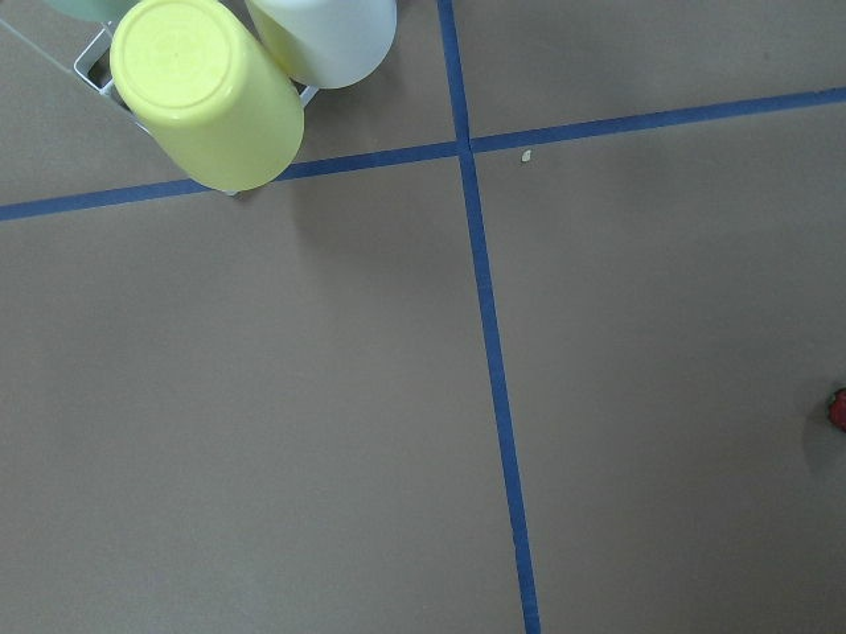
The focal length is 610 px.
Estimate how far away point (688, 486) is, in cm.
39.7
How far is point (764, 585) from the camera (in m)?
0.396
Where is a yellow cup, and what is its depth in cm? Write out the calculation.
Pixel: (221, 108)
Opposite edges: (153, 135), (259, 45)
Span in the image = sqrt((259 - 153)**2 + (135 - 45)**2) = 139 px
Physical span ~ 5.9 cm
Depth = focal length * physical span / span in the image = 610 * 5.9 / 139 = 25.9 cm
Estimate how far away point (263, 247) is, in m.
0.401
